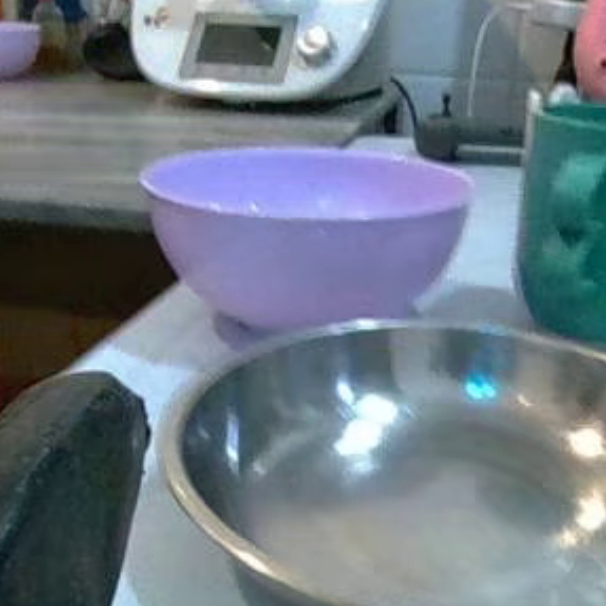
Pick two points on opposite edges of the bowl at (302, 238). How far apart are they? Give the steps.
True size ≈ 12.5 cm
Edges: (159, 238), (457, 238)
Size in the image = 457 - 159 = 298 px
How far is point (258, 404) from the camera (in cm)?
26.9
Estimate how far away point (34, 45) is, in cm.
110.0
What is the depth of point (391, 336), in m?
0.304
